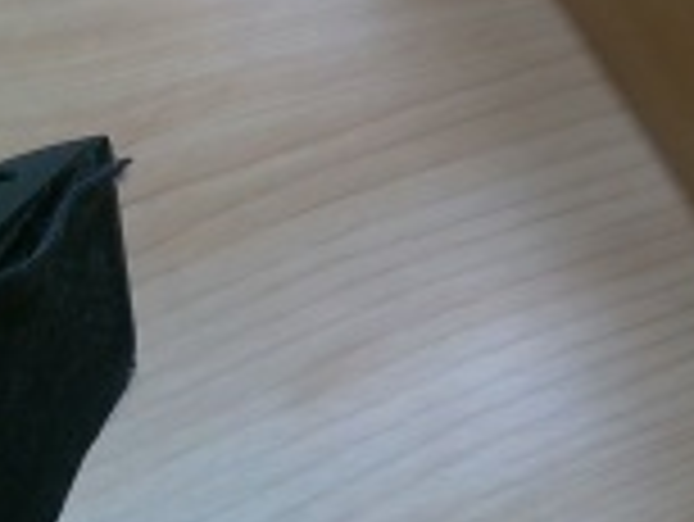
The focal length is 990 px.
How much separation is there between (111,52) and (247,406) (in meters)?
0.09

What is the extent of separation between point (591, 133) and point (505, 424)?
6.8cm

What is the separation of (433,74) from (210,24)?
0.05 m

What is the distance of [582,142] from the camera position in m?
0.20

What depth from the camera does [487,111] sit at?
208mm

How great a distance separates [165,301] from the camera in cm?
18.5

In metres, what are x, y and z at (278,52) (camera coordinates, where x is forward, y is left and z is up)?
(0.215, 0.014, 0.046)

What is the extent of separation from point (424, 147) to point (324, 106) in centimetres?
2.3

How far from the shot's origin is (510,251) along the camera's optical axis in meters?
0.19

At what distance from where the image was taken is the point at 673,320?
0.18 m

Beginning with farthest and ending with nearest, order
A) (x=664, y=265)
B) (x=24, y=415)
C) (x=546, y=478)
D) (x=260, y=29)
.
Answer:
(x=260, y=29) > (x=664, y=265) > (x=546, y=478) > (x=24, y=415)

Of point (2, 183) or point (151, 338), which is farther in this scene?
point (151, 338)

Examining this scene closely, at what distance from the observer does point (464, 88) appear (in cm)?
21.1

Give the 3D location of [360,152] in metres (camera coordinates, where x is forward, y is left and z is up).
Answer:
(0.202, -0.003, 0.022)

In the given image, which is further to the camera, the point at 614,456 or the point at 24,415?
the point at 614,456

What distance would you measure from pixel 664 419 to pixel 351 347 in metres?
0.06

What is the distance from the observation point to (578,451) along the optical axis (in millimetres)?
172

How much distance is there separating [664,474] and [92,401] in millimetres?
115

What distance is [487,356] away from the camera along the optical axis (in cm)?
18.0

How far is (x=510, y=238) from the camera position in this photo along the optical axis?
19.3 cm

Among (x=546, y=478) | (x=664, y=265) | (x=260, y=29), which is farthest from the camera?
(x=260, y=29)

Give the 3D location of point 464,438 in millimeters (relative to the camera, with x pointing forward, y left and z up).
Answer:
(173, -21, -30)
